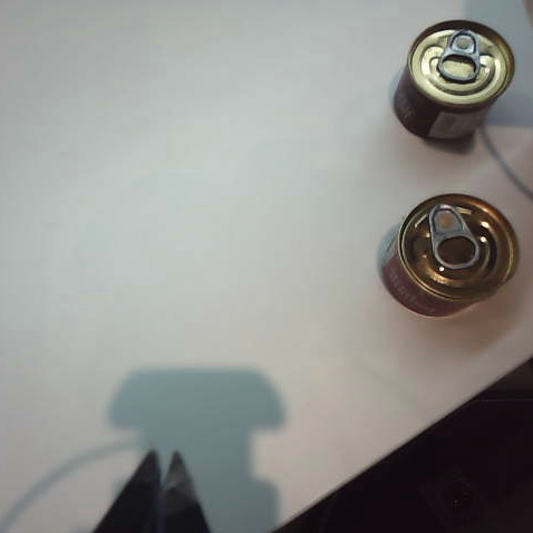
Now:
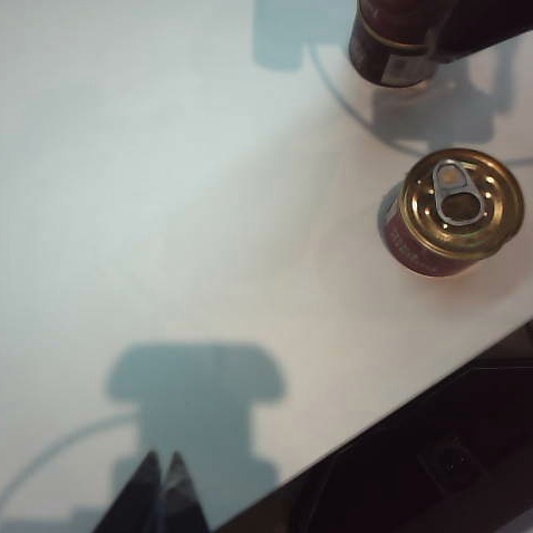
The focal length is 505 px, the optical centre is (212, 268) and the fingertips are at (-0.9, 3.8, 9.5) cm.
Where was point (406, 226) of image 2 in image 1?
[404, 269]
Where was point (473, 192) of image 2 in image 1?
[468, 236]
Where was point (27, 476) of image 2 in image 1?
[28, 503]
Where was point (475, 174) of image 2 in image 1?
[470, 219]
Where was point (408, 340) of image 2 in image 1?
[407, 378]
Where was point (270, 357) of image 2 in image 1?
[270, 384]
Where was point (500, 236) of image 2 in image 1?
[495, 279]
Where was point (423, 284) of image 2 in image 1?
[421, 324]
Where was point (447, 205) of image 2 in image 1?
[443, 249]
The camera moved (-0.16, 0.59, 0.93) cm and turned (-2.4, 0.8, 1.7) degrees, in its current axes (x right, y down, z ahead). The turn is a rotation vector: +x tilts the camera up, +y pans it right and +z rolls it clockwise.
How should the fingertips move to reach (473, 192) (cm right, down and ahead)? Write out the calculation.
Same point in image 1: (468, 236)
Lens distortion: small
With the camera's turn undone = (468, 236) rotated by (2.4, -0.8, -1.7) degrees = (459, 208)
Parallax in y = 208 - 192 = 16 px
Pixels from centre = 208 - 268 = -60 px
Depth = (focal length × move down - pixels from centre × move ahead) / parallax = (505 × 0.59 - (-60) × 0.93) / 16 = (297.95 - (-55.8)) / 16 = 353.75 / 16 = 22.1 cm
Right of the camera = (x - centre x) × depth / focal length = (473 - 212) × 22.1 / 505 = 11.4 cm
Down from the camera = (y - centre y) × depth / focal length = (192 - 268) × 22.1 / 505 = -3.3 cm
Offset = (right, down, depth) - fingertips = (11.4, -3.3, 22.1) - (-0.9, 3.8, 9.5) = (12.3, -7.1, 12.6) cm
Between the fingers? no
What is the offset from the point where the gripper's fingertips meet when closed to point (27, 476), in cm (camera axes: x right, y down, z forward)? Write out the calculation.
Same point in image 1: (28, 503)
Lens distortion: small
With the camera's turn undone = (28, 503) rotated by (2.4, -0.8, -1.7) degrees = (30, 484)
Parallax in y = 484 - 476 = 8 px, too small to triangulate
Depth by eye ≈ 25.5 cm
Right of the camera = (x - centre x) × depth / focal length = (27 - 212) × 25.5 / 505 = -9.3 cm
Down from the camera = (y - centre y) × depth / focal length = (476 - 268) × 25.5 / 505 = 10.5 cm
Offset = (right, down, depth) - fingertips = (-9.3, 10.5, 25.5) - (-0.9, 3.8, 9.5) = (-8.4, 6.7, 16.0) cm
Between the fingers? no
